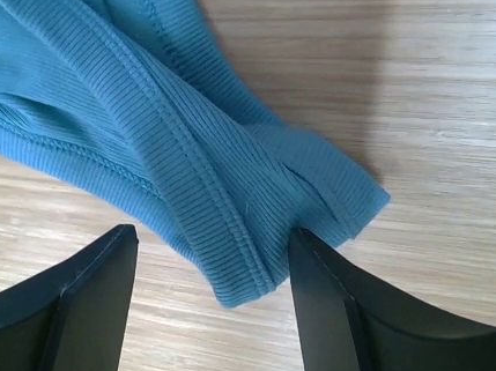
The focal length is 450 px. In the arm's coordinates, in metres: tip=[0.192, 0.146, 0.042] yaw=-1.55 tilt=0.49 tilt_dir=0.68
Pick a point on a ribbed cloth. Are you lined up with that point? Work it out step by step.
Ribbed cloth: pixel (32, 30)
Spot straight below the gripper: (209, 234)
Offset right in the image ≈ -0.063 m
Offset up in the image ≈ 0.060 m
Image right, in the arm's axes = (cos(yaw), sin(yaw)) = (cos(-1.55), sin(-1.55)) = (0.021, -1.000)
Image up, in the arm's axes = (-sin(yaw), cos(yaw)) = (1.000, 0.021)
Move = offset right * image right + offset up * image up = -0.063 * (0.021, -1.000) + 0.060 * (1.000, 0.021) = (0.059, 0.064) m
New position = tip + move = (0.192, 0.146) + (0.059, 0.064) = (0.251, 0.210) m
Distance to move = sqrt(0.059^2 + 0.064^2) = 0.087 m
Lined up (within 0.02 m)? 0.087 >= 0.02, so no
